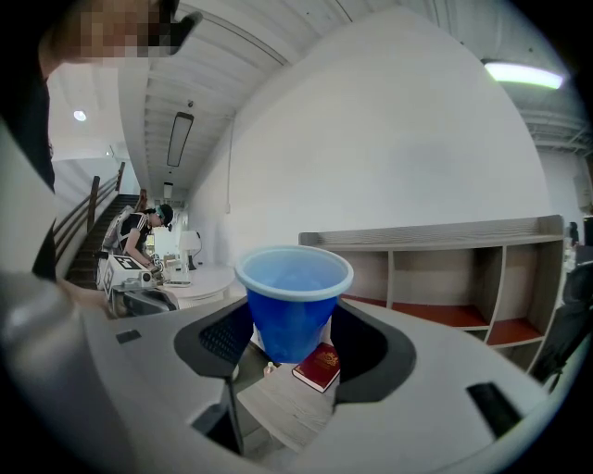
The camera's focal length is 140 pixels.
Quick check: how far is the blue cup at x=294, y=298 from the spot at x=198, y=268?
approx. 1584 mm
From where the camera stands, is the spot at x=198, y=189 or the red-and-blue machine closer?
not in this picture
